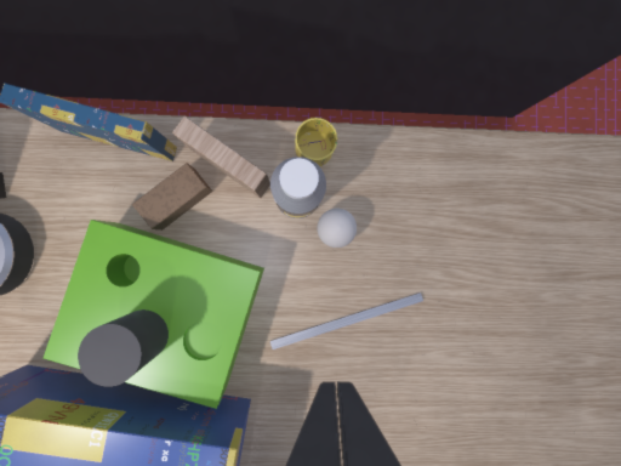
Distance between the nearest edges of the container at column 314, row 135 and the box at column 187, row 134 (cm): 3.9 cm
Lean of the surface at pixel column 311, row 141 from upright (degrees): 90 degrees
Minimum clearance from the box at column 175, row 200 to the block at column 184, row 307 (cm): 0.6 cm
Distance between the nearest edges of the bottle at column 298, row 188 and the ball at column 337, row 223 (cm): 0.9 cm
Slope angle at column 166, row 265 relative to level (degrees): 0 degrees
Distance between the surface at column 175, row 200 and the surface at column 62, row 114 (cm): 11.0 cm
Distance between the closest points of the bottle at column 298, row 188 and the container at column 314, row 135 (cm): 0.9 cm
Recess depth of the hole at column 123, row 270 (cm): 3.3 cm
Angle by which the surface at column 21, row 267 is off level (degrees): 90 degrees
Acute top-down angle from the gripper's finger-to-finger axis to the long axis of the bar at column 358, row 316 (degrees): 17 degrees
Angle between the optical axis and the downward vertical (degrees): 3 degrees
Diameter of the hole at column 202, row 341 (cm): 3.5 cm
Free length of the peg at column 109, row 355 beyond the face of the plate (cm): 5.5 cm
